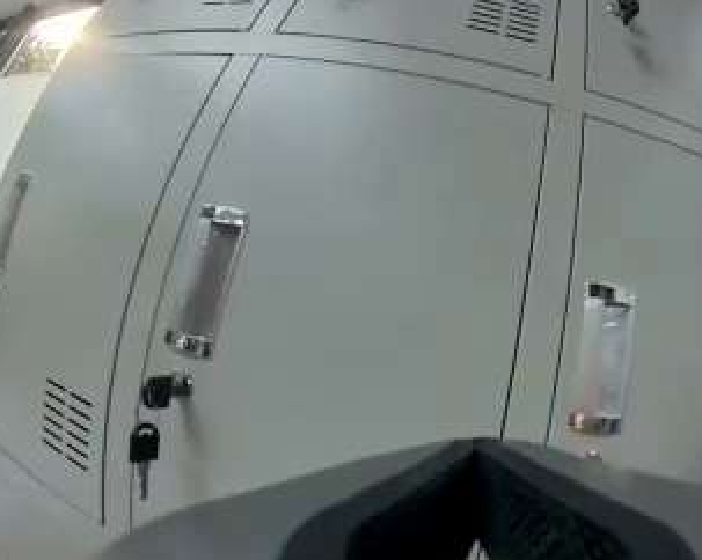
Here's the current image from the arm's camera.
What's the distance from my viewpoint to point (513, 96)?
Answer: 0.245 metres
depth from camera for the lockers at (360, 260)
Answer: 0.242 metres
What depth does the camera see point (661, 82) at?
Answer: 0.219 metres
